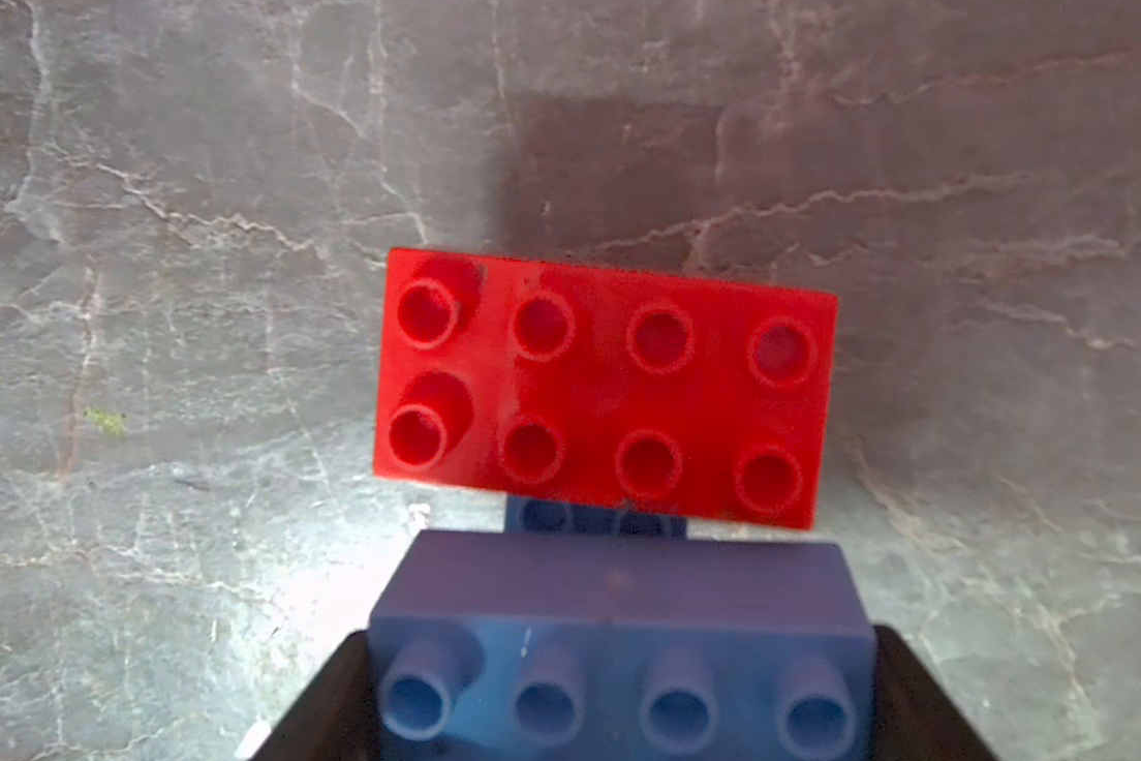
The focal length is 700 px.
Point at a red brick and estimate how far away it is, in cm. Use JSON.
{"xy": [604, 386], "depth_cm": 9.6}
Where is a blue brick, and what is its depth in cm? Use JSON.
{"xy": [611, 748], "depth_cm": 8.7}
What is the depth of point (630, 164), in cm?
13.3
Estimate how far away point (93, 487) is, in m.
0.145
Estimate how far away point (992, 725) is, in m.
0.136
